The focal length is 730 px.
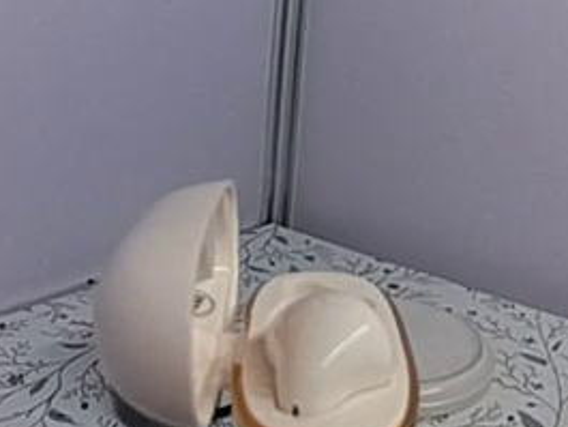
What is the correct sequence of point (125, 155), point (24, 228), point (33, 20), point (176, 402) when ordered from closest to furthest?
point (176, 402)
point (33, 20)
point (24, 228)
point (125, 155)

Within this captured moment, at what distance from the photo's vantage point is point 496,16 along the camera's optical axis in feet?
2.522

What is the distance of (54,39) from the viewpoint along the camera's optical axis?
0.670m

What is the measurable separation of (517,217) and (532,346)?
0.181 meters

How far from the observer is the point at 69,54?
0.690 metres

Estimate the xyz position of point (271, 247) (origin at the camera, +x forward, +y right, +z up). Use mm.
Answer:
(890, -16, -42)

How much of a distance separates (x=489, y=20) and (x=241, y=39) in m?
0.304

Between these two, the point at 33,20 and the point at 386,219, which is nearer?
the point at 33,20

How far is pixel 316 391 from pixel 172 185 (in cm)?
78.7

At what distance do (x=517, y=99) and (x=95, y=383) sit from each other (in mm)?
529

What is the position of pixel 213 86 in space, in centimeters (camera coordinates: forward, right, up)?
(86.7, -8.5, 15.1)

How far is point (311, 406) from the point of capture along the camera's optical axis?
0.080 meters

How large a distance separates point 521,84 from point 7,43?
539mm

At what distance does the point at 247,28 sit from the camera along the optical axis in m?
0.887

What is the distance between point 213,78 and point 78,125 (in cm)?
20.2

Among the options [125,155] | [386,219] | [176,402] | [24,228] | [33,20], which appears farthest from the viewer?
[386,219]

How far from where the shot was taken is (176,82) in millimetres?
817

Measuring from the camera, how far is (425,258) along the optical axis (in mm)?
899

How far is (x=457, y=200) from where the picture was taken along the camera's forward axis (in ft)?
2.803

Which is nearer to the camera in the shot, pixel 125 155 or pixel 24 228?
pixel 24 228

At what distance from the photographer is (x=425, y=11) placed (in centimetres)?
82.3

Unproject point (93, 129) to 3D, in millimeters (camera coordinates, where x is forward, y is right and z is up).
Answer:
(739, -198, 84)
